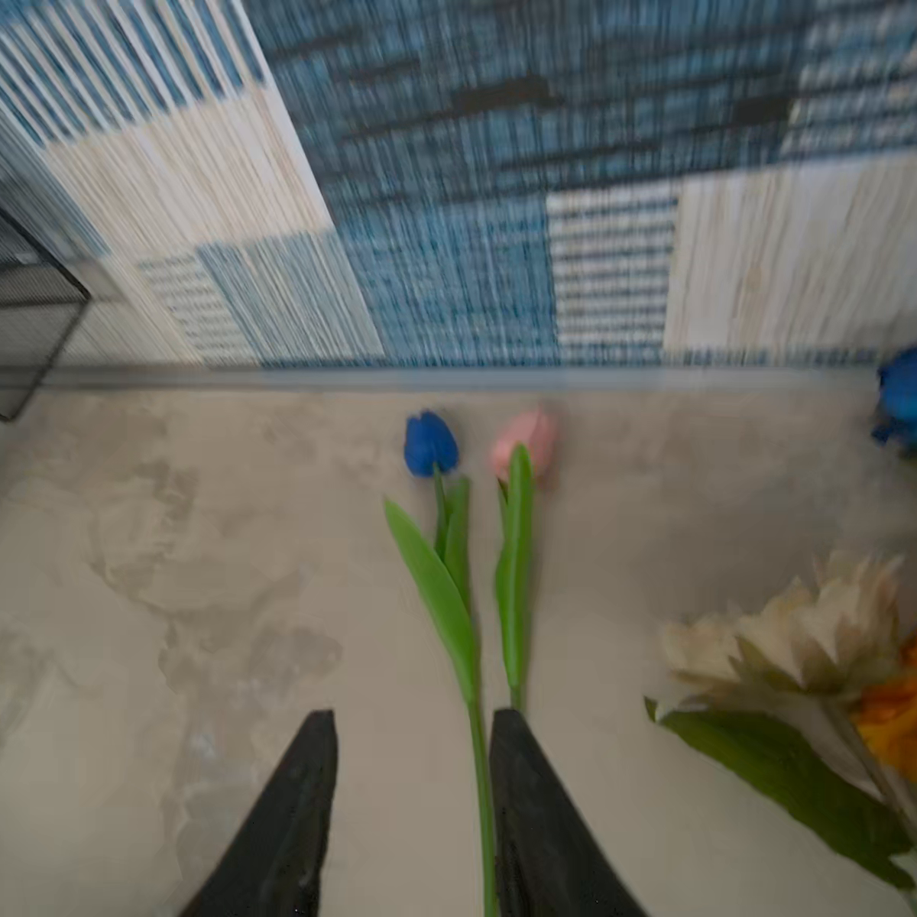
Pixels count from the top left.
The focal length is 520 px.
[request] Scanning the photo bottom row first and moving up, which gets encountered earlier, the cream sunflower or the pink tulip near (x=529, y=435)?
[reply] The cream sunflower
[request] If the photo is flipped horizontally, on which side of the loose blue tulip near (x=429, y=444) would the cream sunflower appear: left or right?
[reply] Left
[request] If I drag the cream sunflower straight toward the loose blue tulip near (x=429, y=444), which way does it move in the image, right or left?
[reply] Left
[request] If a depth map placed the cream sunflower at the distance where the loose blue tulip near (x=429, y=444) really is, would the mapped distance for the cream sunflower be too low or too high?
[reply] Too high
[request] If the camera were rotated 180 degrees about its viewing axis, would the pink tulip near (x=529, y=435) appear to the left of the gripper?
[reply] Yes
